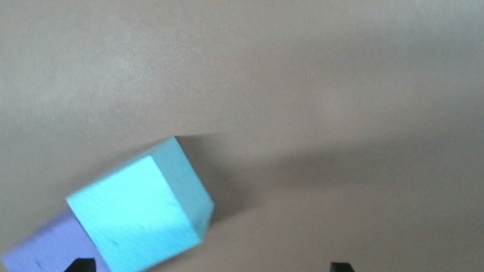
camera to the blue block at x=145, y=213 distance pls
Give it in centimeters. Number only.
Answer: 23.0
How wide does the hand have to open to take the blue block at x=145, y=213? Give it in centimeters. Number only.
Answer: 7.8
